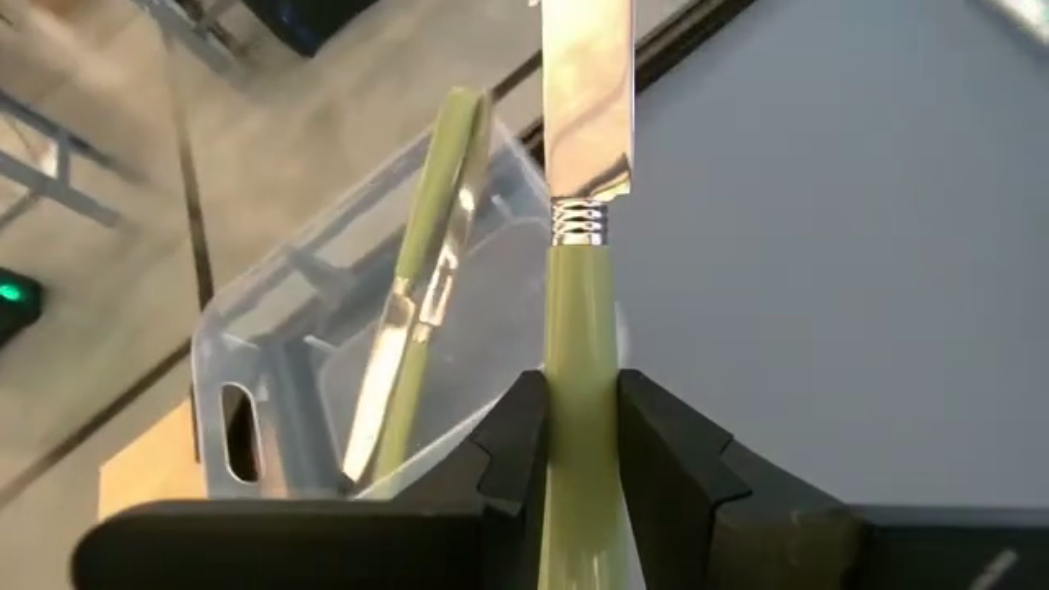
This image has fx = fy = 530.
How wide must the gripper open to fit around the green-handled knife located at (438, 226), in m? 0.028 m
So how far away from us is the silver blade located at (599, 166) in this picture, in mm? 101 mm
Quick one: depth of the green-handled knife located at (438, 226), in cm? 25.6 cm
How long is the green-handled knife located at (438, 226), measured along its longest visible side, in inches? 7.5 in
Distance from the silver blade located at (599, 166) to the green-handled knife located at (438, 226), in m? 0.166 m
